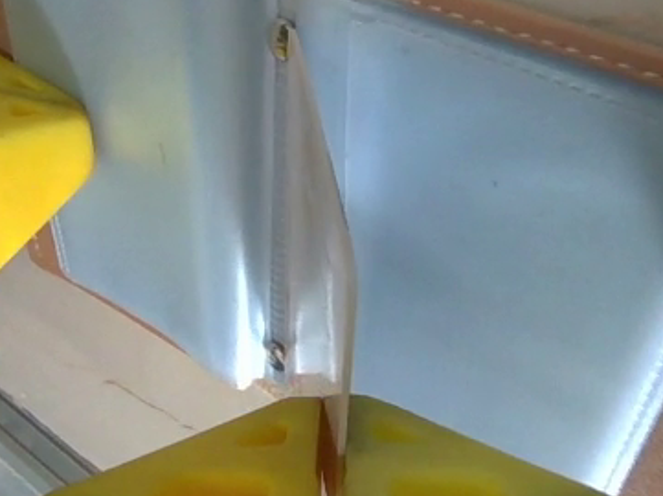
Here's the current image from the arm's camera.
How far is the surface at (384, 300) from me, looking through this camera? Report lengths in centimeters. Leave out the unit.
12
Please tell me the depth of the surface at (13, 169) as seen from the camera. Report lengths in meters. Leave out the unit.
0.13
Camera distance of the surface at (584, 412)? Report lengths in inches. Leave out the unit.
4
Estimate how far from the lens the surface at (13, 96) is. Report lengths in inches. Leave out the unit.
5
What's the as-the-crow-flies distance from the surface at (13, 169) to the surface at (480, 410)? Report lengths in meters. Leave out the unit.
0.09
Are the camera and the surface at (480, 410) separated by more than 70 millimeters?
Yes
